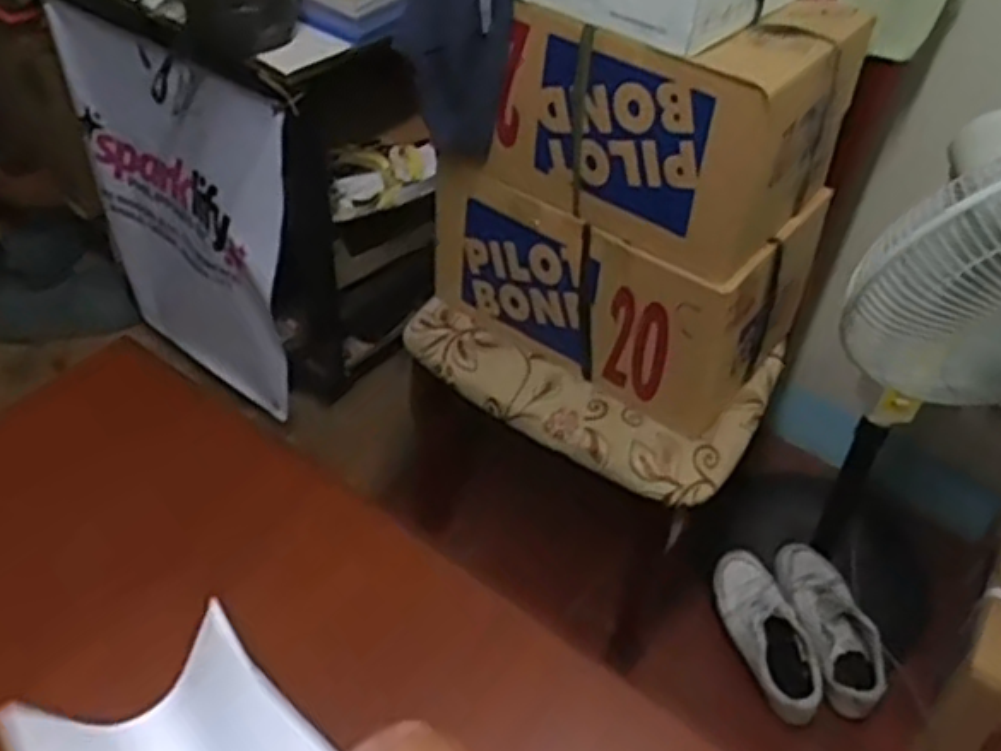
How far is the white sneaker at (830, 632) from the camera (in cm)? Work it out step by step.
Opposite edges: (794, 543), (867, 717)
Physical size parallel to the image plane ≈ 28.6 cm
Apparent size = √((867 − 794)² + (717 − 543)²) = 189 px
Focal length ≈ 960 px
Depth = focal length × physical size ÷ apparent size = 960 × 28.6 ÷ 189 = 145.3 cm
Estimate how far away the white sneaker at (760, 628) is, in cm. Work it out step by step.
Opposite edges: (722, 555), (813, 719)
Physical size parallel to the image plane ≈ 28.2 cm
Apparent size = √((813 − 722)² + (719 − 555)²) = 188 px
Depth = focal length × physical size ÷ apparent size = 960 × 28.2 ÷ 188 = 144.0 cm
